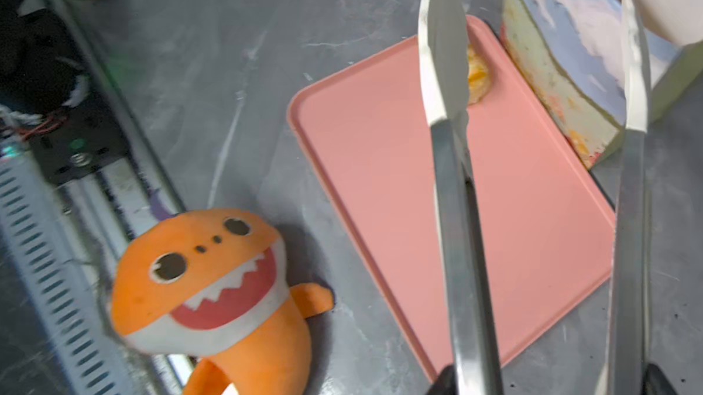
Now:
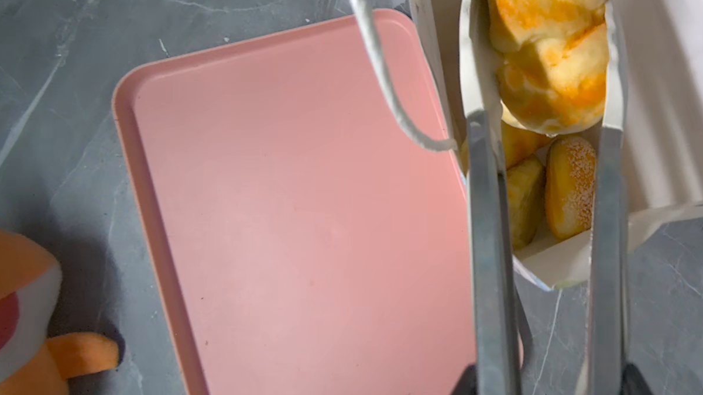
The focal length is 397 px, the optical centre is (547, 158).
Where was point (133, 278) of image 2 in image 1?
[328, 242]
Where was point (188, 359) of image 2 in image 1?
[384, 289]
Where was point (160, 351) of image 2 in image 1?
[360, 291]
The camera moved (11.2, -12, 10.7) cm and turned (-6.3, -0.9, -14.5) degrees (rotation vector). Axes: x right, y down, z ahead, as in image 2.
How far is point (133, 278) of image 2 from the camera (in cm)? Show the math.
In image 1: (328, 242)
Lens distortion: small
Without the rotation = (328, 242) rotated by (6.3, 0.9, 14.5) degrees = (330, 142)
Parallax in x = 330 - 133 = 197 px
Pixels from centre = 330 - 547 = -217 px
Depth = (focal length · move right - pixels from centre · move ahead) / parallax = (397 · 11.2 - (-217) · 10.7) / 197 = (4446.4 - (-2321.9)) / 197 = 6768.3 / 197 = 34.4 cm
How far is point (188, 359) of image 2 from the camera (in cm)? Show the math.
In image 1: (384, 289)
Lens distortion: small, but non-square pixels can throw off triangulation
Depth by eye ≈ 33.2 cm
